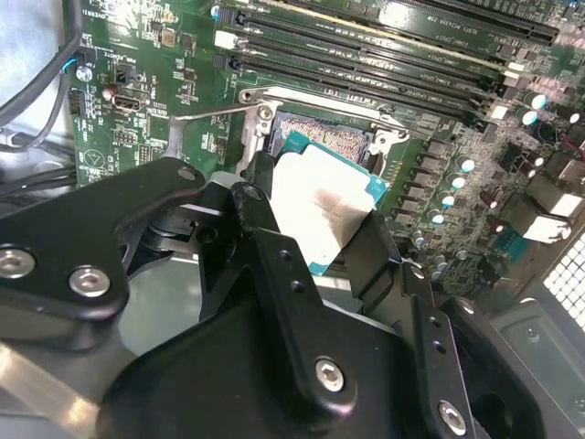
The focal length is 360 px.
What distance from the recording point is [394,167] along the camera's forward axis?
0.232 metres

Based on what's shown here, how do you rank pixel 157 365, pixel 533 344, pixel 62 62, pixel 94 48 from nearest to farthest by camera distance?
pixel 157 365, pixel 62 62, pixel 94 48, pixel 533 344

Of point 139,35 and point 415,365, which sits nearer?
point 415,365

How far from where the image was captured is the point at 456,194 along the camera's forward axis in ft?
0.801

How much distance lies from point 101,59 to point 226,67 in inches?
2.82

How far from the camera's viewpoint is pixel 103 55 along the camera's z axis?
19.2 centimetres

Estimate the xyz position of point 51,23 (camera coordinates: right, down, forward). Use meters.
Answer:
(-0.130, -0.105, 0.194)

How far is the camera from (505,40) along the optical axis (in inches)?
7.52

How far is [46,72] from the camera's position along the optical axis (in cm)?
16.1

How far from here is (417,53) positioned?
0.633ft

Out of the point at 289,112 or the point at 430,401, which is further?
the point at 289,112

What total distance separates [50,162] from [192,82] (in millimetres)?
121

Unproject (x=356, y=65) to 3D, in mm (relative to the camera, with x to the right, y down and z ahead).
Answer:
(36, -82, 195)

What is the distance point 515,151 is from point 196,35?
0.650 ft

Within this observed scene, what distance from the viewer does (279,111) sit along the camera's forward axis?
0.206m

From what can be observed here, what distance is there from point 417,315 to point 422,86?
0.153m

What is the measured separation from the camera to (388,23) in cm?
18.6

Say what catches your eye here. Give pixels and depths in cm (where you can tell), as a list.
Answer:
- cpu [320,206]: 14.5 cm
- open socket [322,139]
